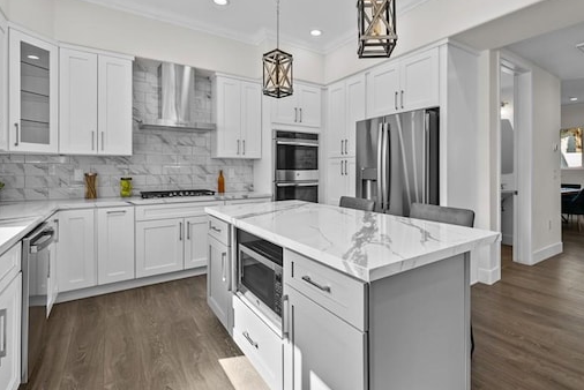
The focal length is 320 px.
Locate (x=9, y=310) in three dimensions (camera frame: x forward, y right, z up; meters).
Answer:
(1.72, -1.36, -0.55)

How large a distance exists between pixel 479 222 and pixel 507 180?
187 centimetres

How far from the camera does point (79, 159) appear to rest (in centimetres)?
362

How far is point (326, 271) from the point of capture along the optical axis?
126cm

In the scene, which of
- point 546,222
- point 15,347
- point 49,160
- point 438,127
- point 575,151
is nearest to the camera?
point 15,347

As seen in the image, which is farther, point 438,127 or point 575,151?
point 575,151

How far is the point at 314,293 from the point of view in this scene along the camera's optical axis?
1.34 meters

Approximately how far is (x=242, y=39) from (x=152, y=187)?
219 centimetres

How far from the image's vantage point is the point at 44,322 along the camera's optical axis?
2.32 meters

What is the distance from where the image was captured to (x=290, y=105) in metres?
4.33

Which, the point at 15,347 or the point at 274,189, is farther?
the point at 274,189

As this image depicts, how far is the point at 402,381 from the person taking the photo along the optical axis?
1207 millimetres

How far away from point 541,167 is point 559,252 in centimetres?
133

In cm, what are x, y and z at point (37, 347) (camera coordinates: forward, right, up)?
(214, -153, -92)

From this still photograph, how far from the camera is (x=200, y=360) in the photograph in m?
2.18

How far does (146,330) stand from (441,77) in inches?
131

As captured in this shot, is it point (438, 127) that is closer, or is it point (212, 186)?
point (438, 127)

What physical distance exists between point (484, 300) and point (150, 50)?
4300 millimetres

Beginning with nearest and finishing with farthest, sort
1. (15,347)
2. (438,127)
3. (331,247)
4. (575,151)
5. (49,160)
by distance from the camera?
(331,247), (15,347), (438,127), (49,160), (575,151)

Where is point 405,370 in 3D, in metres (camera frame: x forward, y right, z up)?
(1.22, 0.43, -0.66)

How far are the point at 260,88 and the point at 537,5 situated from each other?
3.11 metres

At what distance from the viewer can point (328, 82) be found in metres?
4.47

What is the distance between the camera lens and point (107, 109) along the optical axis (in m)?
3.43
